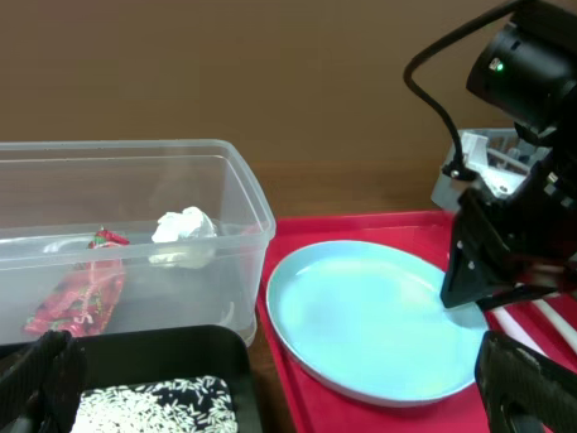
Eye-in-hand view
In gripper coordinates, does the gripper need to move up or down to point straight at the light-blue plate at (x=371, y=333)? down
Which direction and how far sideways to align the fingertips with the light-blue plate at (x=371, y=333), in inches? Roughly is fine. 3 inches to the right
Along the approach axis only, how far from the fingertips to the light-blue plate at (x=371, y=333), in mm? 187 millimeters
